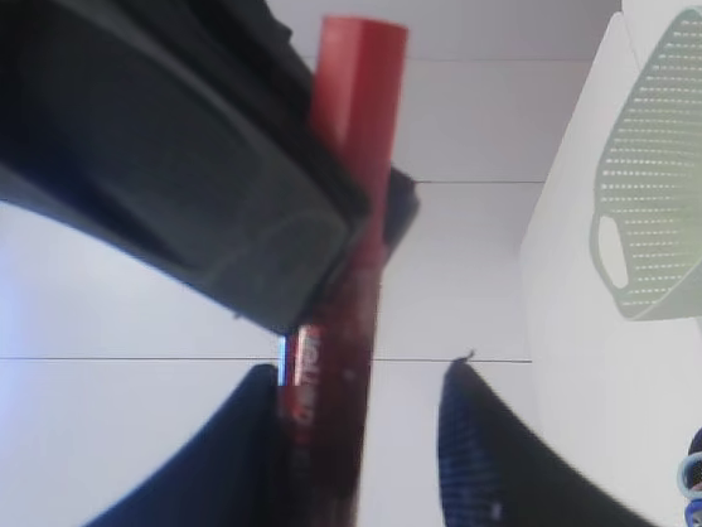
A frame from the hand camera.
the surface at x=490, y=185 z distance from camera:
1260 mm
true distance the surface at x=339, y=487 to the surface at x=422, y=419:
982 mm
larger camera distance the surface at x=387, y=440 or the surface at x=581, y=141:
the surface at x=387, y=440
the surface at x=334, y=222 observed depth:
89 mm
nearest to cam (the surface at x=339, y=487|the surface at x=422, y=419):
the surface at x=339, y=487
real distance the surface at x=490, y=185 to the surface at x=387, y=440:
551 mm
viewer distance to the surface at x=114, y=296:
1146 mm
